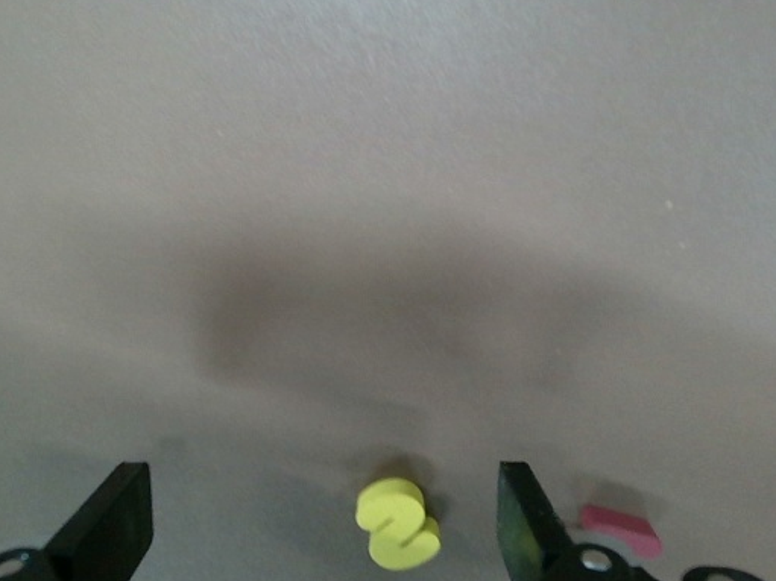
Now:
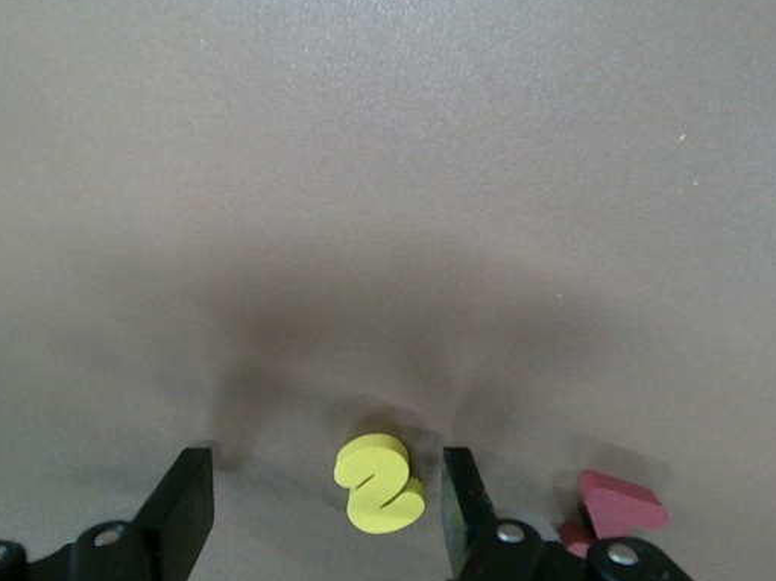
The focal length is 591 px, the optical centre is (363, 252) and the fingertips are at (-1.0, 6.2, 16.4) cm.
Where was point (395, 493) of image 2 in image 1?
[413, 533]
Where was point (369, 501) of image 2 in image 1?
[389, 541]
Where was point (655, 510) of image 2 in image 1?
[651, 542]
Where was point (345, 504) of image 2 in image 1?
[365, 544]
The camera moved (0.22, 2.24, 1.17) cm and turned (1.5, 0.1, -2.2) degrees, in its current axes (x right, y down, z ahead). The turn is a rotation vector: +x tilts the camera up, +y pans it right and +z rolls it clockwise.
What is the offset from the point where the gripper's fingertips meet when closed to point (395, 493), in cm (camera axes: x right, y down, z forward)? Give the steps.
Same point in image 1: (413, 533)
Lens distortion: small
Corrected for the turn = (413, 533) rotated by (-1.5, -0.1, 2.2) degrees = (401, 554)
Shift in y = 554 - 493 = 61 px
Pixels from centre = 554 - 252 = 302 px
Depth = (focal length * move down - pixels from centre * move ahead) / shift = (591 * 2.24 - 302 * 1.17) / 61 = (1323.84 - 353.34) / 61 = 970.5 / 61 = 15.9 cm
Right of the camera = (x - centre x) * depth / focal length = (395 - 363) * 15.9 / 591 = 0.9 cm
Down from the camera = (y - centre y) * depth / focal length = (493 - 252) * 15.9 / 591 = 6.5 cm
From the fingertips = (right, down, depth) - fingertips = (0.9, 6.5, 15.9) - (-1.0, 6.2, 16.4) = (1.9, 0.3, -0.5) cm
Between the fingers? yes
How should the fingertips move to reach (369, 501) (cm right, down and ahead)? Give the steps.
Same point in image 1: (389, 541)
Lens distortion: small
Corrected for the turn = (389, 541) rotated by (-1.5, -0.1, 2.2) degrees = (377, 561)
Shift in y = 561 - 501 = 60 px
Pixels from centre = 561 - 252 = 309 px
Depth = (focal length * move down - pixels from centre * move ahead) / shift = (591 * 2.24 - 309 * 1.17) / 60 = (1323.84 - 361.53) / 60 = 962.31 / 60 = 16.0 cm
Right of the camera = (x - centre x) * depth / focal length = (369 - 363) * 16.0 / 591 = 0.2 cm
Down from the camera = (y - centre y) * depth / focal length = (501 - 252) * 16.0 / 591 = 6.7 cm
From the fingertips = (right, down, depth) - fingertips = (0.2, 6.7, 16.0) - (-1.0, 6.2, 16.4) = (1.2, 0.5, -0.4) cm
Between the fingers? yes
